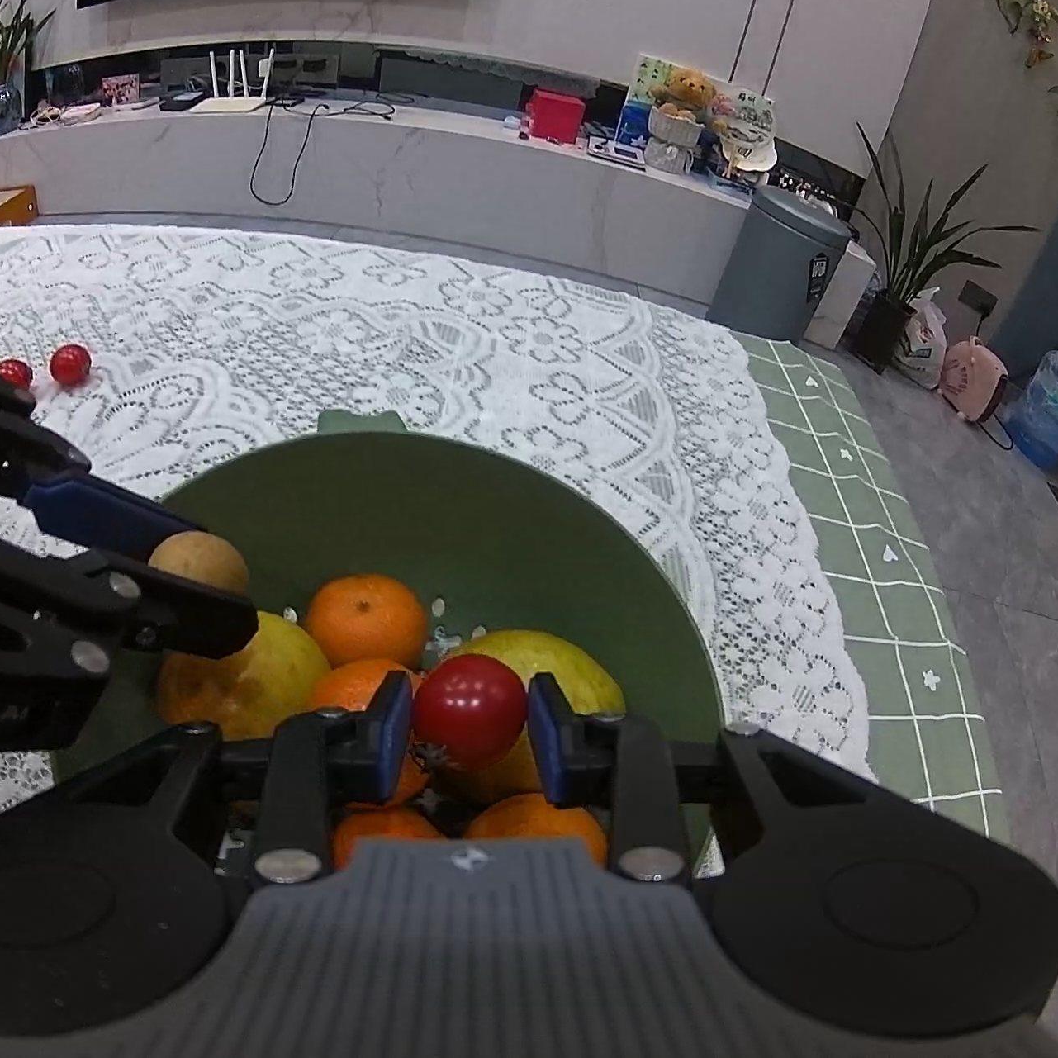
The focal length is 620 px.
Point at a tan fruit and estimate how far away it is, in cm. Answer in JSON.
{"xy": [198, 556], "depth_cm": 14.7}
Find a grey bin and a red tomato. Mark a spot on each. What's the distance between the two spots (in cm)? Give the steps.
Grey bin: pixel (790, 247), depth ~ 111.0 cm
Red tomato: pixel (469, 709), depth ~ 14.1 cm
Gap across the image ~ 97.3 cm
Depth gap = 111.0 - 14.1 = 96.9 cm
Distance = sqrt(gap across the image**2 + depth gap**2) = sqrt(97.3**2 + 96.9**2) = 137.3 cm
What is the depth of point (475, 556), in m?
0.242
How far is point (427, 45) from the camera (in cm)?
126.8
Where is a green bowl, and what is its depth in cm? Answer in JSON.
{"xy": [487, 538], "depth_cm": 23.8}
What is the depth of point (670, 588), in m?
0.197
